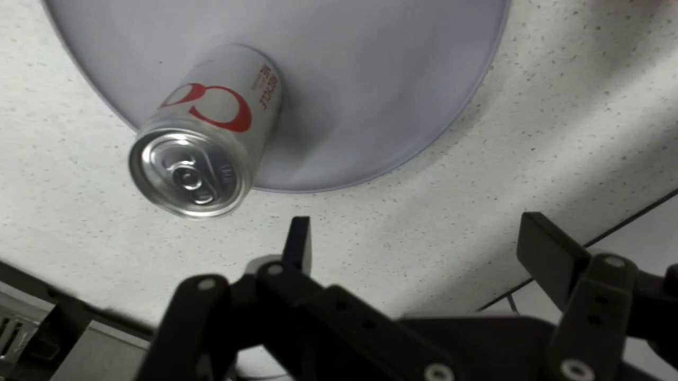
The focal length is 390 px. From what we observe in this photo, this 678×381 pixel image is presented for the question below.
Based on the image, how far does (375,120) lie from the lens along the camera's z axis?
0.28m

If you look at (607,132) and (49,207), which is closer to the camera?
(607,132)

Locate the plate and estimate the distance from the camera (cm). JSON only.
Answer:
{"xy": [370, 79], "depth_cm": 25.8}

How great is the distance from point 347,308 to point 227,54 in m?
0.19

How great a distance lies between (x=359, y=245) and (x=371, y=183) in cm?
7.3

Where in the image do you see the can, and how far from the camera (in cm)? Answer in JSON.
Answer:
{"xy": [227, 106], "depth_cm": 18.6}

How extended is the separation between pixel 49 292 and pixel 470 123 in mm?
447

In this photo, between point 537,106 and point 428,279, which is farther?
point 428,279

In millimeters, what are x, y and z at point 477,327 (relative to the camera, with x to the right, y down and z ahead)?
(31, 33, 90)

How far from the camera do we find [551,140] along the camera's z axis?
11.37 inches

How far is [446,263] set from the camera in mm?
374

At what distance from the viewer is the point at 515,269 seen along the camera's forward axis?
1.239 feet

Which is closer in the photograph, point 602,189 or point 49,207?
point 602,189

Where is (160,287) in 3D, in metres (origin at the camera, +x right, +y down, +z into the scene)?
(-0.190, 0.106, 0.405)

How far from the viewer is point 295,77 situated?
258 millimetres

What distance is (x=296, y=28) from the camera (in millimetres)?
239

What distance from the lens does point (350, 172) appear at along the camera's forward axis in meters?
0.29

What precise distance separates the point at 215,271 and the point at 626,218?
0.38m

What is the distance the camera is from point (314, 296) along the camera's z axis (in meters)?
0.09
